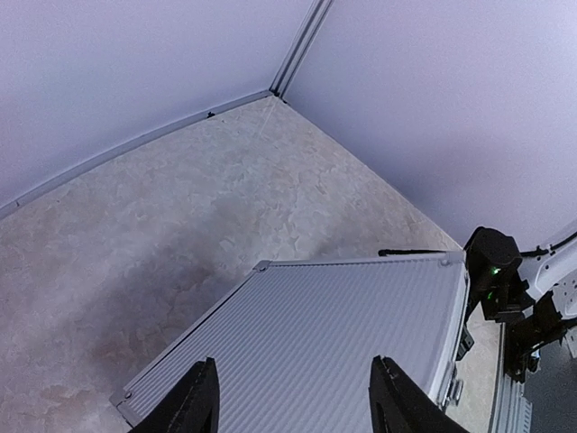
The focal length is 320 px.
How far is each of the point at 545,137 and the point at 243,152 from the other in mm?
604

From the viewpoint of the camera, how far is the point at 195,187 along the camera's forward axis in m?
0.43

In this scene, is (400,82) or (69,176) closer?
(69,176)

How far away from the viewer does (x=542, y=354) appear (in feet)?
1.75

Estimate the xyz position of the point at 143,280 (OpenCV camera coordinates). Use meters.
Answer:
(-0.156, 0.068, 0.313)

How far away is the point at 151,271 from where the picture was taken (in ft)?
1.07

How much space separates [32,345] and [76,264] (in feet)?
0.33

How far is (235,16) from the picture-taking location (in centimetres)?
43.3

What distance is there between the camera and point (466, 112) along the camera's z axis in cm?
56.6

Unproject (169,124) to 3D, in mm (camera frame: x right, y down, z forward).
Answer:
(-199, -155, 492)

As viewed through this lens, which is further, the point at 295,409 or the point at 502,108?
the point at 502,108

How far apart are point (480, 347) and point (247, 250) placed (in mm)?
447

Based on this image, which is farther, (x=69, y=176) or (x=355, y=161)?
(x=355, y=161)

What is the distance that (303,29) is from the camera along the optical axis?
0.63 metres

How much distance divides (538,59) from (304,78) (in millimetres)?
537

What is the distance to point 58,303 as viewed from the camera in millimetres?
252

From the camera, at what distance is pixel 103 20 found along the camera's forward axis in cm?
25.2

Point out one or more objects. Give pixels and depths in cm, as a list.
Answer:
- lid (334, 334): 20.2 cm
